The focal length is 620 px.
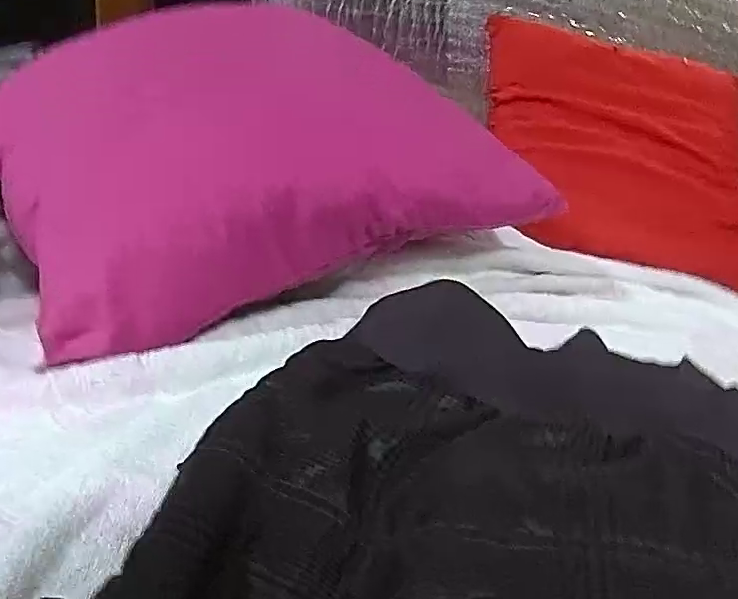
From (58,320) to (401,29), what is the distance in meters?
0.731

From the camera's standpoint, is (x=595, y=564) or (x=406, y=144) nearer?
(x=595, y=564)

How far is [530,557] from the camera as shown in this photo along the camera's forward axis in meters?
0.186

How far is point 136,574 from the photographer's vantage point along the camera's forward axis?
6.45 inches

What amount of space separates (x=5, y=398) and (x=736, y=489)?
38.8 cm

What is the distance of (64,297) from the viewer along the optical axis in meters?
0.359

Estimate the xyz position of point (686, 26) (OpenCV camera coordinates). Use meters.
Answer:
(0.498, -0.447, 0.792)

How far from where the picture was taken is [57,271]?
365 millimetres

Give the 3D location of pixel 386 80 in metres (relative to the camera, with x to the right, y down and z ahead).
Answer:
(0.019, -0.182, 0.485)

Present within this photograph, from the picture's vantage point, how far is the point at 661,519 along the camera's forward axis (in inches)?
8.03

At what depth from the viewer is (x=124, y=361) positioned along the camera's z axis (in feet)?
1.122

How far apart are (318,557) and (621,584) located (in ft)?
0.340

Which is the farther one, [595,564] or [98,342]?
[98,342]

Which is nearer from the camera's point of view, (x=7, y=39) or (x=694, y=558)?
(x=694, y=558)

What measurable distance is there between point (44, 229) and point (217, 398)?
0.601 ft

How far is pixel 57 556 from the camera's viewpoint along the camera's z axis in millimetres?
218

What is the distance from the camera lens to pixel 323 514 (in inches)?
7.99
